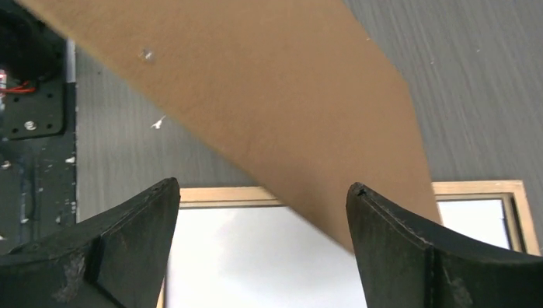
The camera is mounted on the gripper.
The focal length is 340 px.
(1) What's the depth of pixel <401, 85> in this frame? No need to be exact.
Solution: 42 centimetres
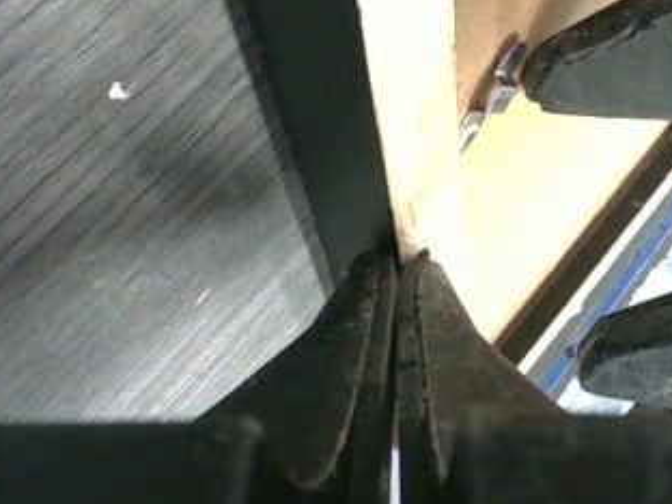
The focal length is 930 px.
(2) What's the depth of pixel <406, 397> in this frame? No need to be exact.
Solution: 9 centimetres
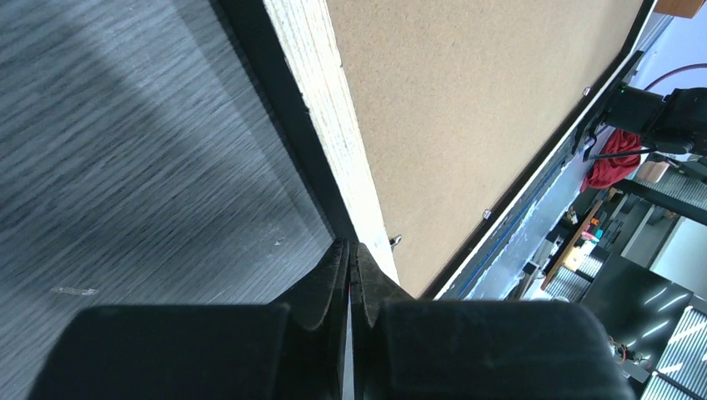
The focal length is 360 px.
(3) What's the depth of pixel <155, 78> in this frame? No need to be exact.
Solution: 8 centimetres
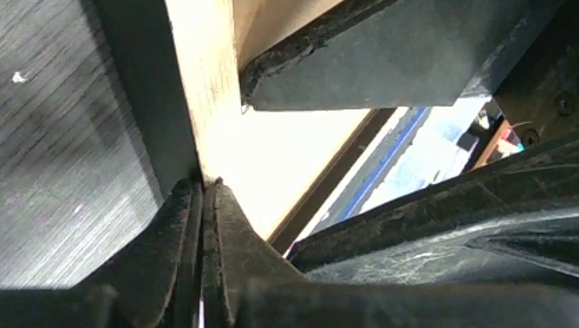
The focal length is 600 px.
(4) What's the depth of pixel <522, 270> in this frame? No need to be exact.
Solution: 13 centimetres
